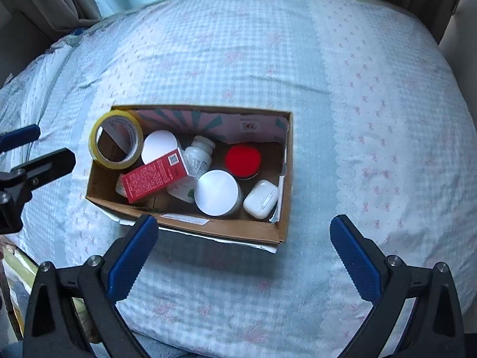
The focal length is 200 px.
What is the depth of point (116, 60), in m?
0.480
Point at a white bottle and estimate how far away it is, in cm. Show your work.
Location: (198, 154)
Edges: (179, 198), (205, 137)
Apparent span = √((205 - 179)² + (198 - 137)²) = 66 px
True span ≈ 10.5 cm
Distance = focal length · true span / apparent span = 200 · 10.5 / 66 = 31.8 cm
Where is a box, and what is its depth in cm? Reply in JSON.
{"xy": [267, 128], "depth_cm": 29.8}
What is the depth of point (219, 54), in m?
0.419
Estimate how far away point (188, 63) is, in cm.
42.3
